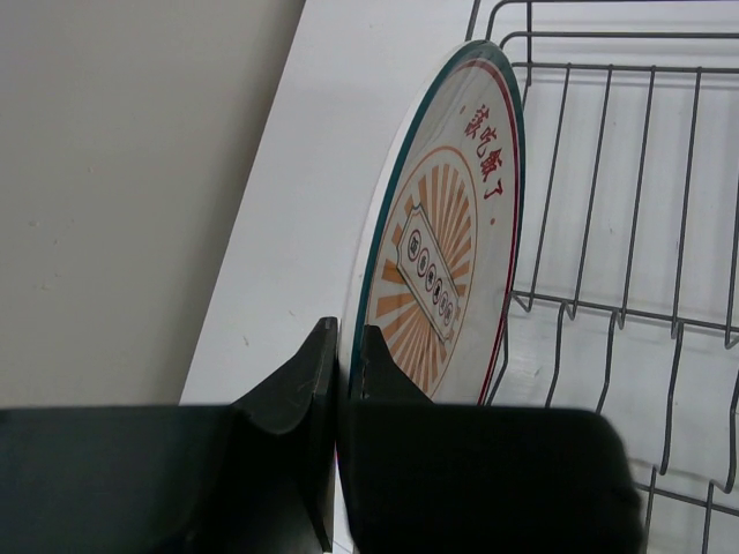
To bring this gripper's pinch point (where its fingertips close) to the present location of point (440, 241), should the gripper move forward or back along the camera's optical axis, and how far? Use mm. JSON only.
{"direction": "forward", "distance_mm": 46}

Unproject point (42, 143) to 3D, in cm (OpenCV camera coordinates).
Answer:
(-19.9, -8.4, 27.3)

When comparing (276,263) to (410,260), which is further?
(276,263)

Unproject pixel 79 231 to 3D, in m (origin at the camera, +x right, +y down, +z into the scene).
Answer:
(-0.198, -0.034, 0.307)

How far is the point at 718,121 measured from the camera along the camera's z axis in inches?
13.39

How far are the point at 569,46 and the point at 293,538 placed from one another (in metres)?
0.439

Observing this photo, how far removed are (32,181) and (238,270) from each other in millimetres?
176

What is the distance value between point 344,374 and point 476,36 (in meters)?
0.405

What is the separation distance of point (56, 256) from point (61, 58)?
12.3cm

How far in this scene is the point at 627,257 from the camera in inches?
13.13

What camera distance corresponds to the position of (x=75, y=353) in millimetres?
321

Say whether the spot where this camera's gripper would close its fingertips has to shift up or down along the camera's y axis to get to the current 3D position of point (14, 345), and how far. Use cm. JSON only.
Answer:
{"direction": "down", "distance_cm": 2.4}

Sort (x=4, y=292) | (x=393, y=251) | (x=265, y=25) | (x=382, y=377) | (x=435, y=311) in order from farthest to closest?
(x=265, y=25)
(x=4, y=292)
(x=435, y=311)
(x=393, y=251)
(x=382, y=377)

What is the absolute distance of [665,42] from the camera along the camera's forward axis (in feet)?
1.203

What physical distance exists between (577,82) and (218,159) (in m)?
0.326

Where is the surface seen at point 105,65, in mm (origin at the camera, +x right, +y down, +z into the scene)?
(-178, -145, 302)

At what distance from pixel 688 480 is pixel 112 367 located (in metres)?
0.418

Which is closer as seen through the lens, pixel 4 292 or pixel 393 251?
pixel 393 251

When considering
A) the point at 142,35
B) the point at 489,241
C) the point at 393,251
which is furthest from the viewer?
the point at 142,35

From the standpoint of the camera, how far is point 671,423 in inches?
11.80

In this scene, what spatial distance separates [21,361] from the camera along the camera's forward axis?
0.285 meters

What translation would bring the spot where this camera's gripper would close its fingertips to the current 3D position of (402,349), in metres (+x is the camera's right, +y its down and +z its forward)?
(0.019, 0.011, 0.033)

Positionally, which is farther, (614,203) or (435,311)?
(614,203)

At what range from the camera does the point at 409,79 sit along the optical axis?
42.0cm

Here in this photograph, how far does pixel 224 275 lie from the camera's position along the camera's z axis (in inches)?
16.56

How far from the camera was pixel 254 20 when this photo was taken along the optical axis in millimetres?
440

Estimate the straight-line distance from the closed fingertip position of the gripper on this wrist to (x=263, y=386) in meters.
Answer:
0.060
